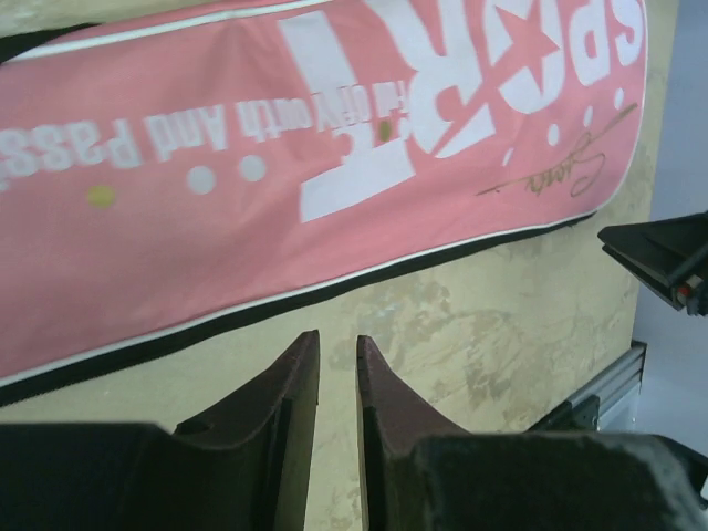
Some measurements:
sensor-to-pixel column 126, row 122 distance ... 0.166 metres
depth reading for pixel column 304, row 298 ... 0.262 metres
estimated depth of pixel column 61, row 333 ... 0.172 metres
